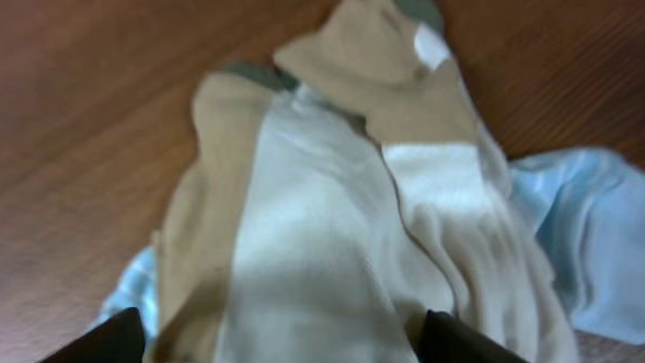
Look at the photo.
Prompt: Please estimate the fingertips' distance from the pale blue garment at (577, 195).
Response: Around 5.3 inches to the pale blue garment at (577, 195).

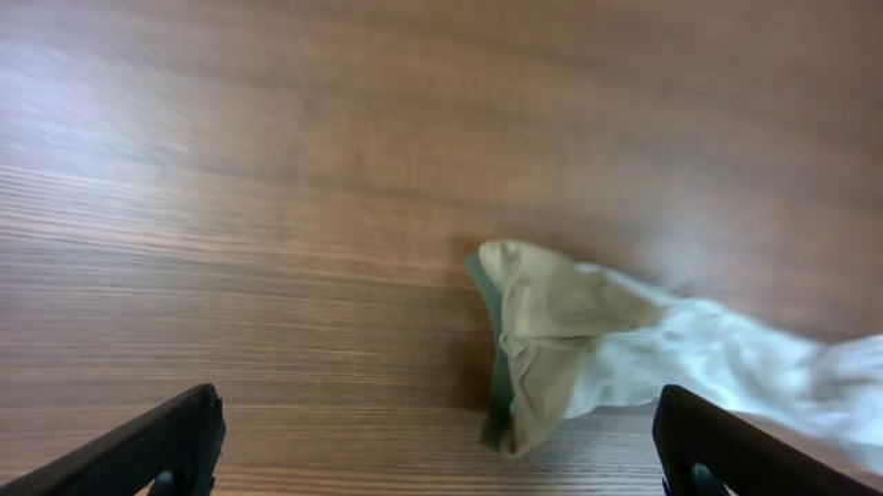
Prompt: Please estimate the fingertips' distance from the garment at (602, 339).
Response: Around 9.7 inches to the garment at (602, 339).

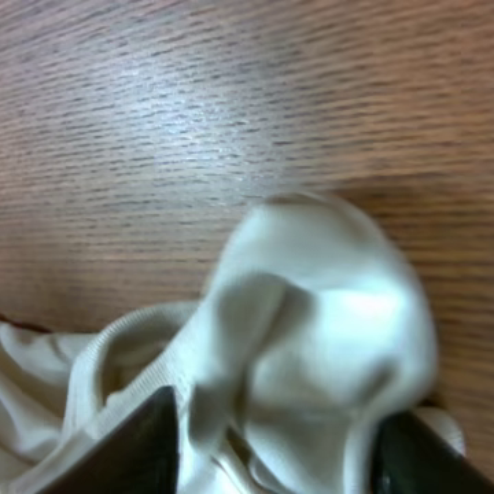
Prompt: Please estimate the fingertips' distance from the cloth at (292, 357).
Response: Around 0.4 inches to the cloth at (292, 357).

